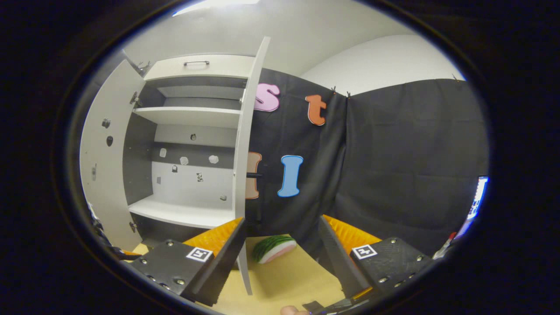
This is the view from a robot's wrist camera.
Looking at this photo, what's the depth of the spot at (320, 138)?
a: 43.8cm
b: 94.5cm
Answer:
b
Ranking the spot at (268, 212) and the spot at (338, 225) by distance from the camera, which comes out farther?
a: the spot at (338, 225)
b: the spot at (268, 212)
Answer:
b
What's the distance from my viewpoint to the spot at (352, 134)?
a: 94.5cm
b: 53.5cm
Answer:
a
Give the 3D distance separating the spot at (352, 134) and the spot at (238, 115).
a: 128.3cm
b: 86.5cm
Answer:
b
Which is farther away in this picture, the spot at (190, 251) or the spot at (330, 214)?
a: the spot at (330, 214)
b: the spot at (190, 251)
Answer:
a
